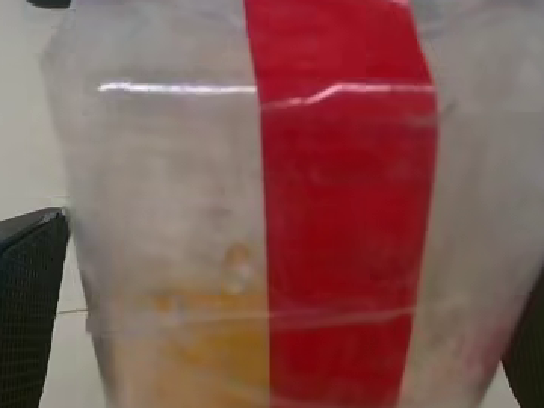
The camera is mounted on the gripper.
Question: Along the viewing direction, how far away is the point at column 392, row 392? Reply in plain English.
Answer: The estimated depth of the point at column 392, row 392 from the camera is 7.4 centimetres.

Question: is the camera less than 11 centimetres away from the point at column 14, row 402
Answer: Yep

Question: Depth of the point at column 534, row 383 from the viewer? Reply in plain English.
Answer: Seen from the camera, the point at column 534, row 383 lies at a depth of 8.3 centimetres.

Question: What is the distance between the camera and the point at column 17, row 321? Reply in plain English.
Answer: The depth at the point at column 17, row 321 is 7.3 centimetres.

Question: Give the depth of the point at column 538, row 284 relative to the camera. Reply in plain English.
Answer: The point at column 538, row 284 has a depth from the camera of 8.3 centimetres.

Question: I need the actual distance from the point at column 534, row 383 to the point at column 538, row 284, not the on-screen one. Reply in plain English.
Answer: The point at column 534, row 383 and the point at column 538, row 284 sit about 1.3 centimetres from each other.

